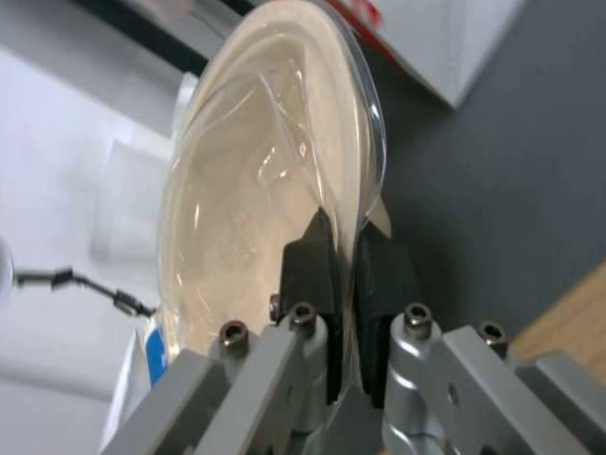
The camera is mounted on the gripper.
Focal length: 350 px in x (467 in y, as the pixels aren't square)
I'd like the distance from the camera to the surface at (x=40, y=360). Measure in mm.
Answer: Roughly 1167 millimetres.
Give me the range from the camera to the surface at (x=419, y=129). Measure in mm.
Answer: Roughly 256 millimetres.
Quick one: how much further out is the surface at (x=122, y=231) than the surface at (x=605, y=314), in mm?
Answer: Roughly 813 millimetres.
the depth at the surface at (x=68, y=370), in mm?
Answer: Roughly 1234 millimetres.
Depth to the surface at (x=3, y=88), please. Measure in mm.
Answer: Roughly 722 millimetres.
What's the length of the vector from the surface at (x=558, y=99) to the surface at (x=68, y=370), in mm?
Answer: Roughly 1489 millimetres.
